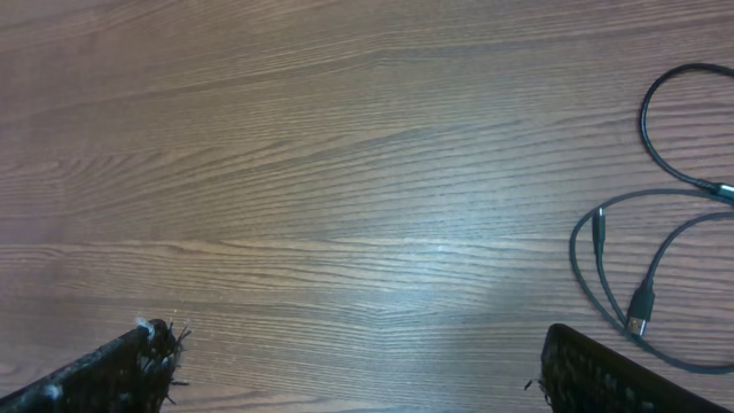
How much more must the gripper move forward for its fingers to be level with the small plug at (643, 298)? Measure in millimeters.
Approximately 188 mm.

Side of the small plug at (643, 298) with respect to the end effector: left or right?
It's right for the small plug at (643, 298).

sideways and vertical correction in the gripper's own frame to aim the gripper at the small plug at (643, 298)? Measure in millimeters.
The gripper should go 242 mm right and 136 mm down.

